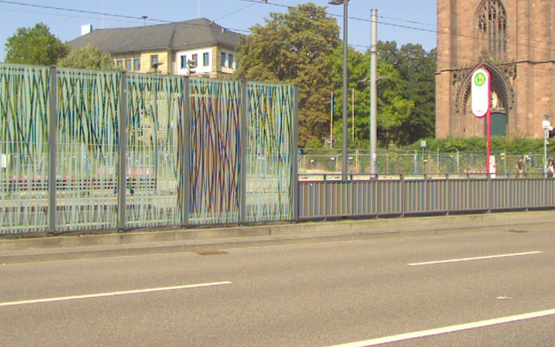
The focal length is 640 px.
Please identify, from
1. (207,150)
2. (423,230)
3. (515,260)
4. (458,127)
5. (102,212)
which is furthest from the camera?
(458,127)

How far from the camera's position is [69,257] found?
30.9 ft

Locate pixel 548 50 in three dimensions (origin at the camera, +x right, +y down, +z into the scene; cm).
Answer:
(2885, -1276, 7034)

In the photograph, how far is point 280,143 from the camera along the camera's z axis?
41.3 ft

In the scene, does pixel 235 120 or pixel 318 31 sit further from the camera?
pixel 318 31

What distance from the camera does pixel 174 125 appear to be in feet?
37.2

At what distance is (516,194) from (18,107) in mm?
12258

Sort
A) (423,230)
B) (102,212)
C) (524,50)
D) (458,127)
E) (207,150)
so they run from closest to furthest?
(102,212), (207,150), (423,230), (524,50), (458,127)

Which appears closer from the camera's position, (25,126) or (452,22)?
(25,126)

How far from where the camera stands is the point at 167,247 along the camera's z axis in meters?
10.7

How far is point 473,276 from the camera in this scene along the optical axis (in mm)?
8091

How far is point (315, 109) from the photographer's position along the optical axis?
6941cm

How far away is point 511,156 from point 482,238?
44.5 meters

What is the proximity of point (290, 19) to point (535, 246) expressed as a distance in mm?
64304

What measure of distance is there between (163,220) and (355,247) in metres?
3.37

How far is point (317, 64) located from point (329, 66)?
211cm

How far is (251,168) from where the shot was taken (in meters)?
12.2

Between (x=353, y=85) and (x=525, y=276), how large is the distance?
6191cm

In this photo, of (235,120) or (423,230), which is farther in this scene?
(423,230)

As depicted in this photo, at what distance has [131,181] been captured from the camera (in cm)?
1103

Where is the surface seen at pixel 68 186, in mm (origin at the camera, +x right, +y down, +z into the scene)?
(-3449, 208, 10275)

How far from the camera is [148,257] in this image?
947 centimetres

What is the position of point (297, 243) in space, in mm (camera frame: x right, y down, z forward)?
(324, 1167, 11140)
